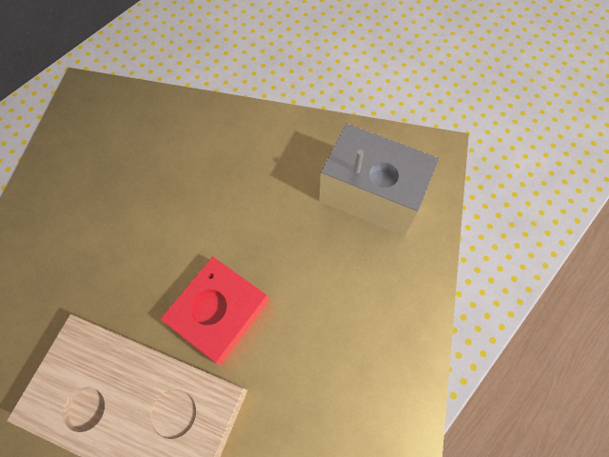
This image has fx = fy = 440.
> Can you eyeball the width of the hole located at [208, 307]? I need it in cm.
3
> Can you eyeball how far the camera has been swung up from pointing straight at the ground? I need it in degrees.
22
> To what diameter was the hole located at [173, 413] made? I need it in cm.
3
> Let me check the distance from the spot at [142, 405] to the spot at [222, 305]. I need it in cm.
9
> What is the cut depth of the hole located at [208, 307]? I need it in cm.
1
